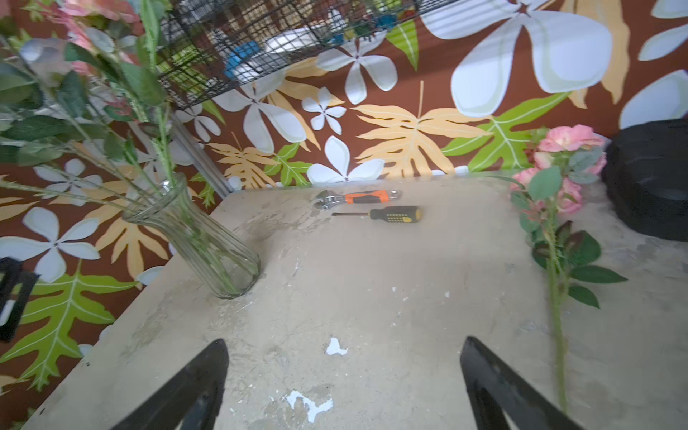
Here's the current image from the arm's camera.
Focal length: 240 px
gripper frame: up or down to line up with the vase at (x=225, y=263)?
down
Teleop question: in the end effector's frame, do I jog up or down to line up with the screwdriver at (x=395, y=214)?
down
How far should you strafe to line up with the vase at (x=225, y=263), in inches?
8.6 in left
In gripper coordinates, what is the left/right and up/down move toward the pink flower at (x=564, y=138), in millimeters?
286 mm right / 31 mm up
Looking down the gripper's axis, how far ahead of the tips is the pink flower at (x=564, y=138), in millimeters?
261 mm
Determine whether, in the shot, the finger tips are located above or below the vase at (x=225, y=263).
below
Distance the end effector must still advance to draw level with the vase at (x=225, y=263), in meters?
0.294 m
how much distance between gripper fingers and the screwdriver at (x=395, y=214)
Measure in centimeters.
33.9 cm
